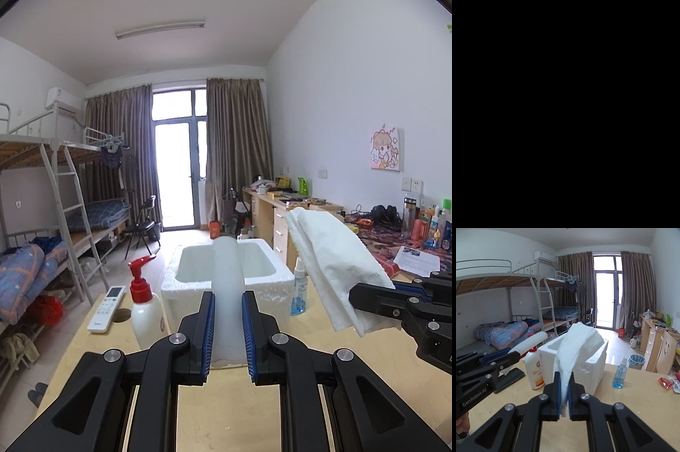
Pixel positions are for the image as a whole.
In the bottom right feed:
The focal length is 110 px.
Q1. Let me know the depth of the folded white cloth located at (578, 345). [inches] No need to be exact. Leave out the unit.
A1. 5

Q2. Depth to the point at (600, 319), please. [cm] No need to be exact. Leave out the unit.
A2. 368

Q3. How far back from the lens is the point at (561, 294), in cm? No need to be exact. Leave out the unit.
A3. 383

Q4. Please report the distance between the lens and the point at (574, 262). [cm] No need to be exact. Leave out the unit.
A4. 317

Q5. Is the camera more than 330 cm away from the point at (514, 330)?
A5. no

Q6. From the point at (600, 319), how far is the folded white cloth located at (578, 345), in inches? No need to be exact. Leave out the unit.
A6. 149

